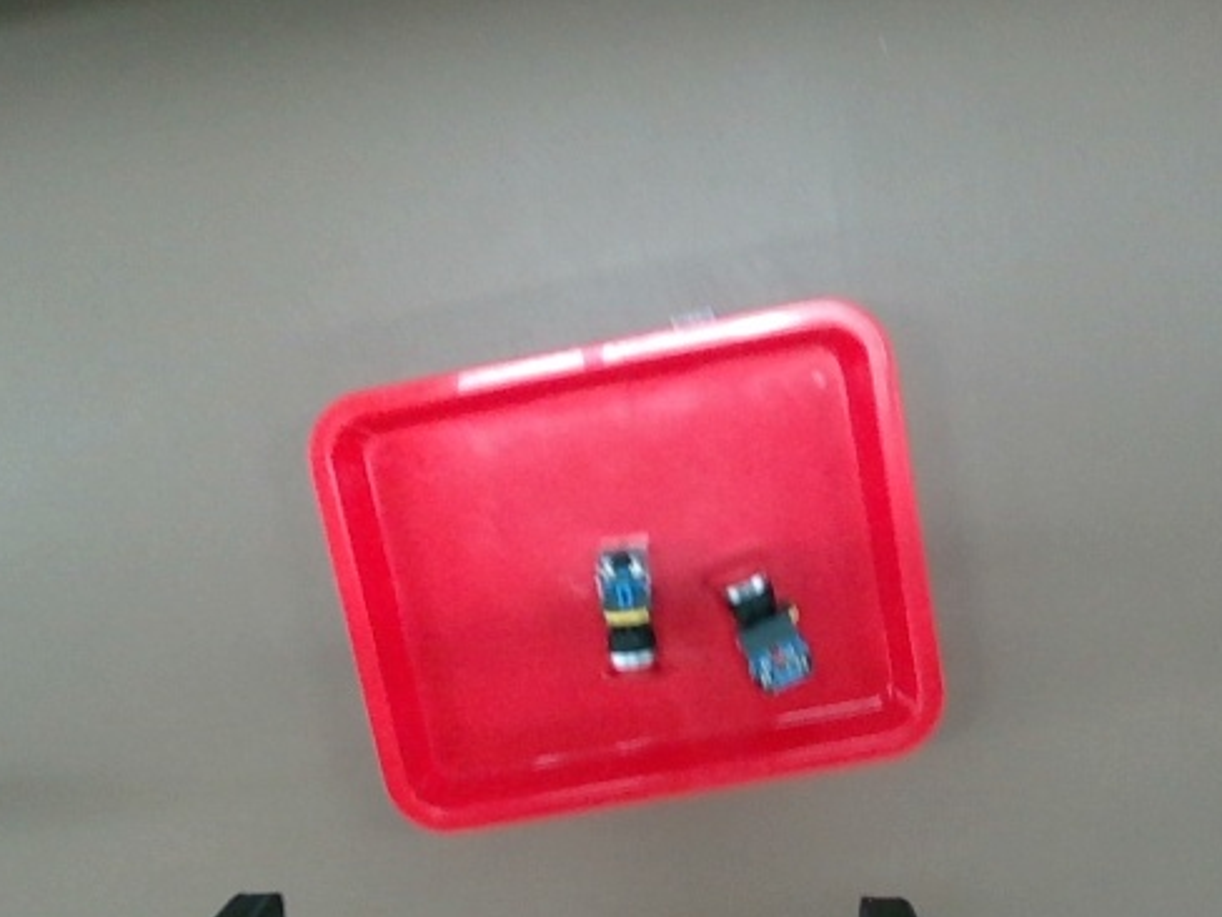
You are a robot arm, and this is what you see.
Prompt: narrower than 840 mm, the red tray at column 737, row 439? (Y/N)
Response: Y.

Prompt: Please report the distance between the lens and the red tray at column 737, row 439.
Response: 57.4 cm.

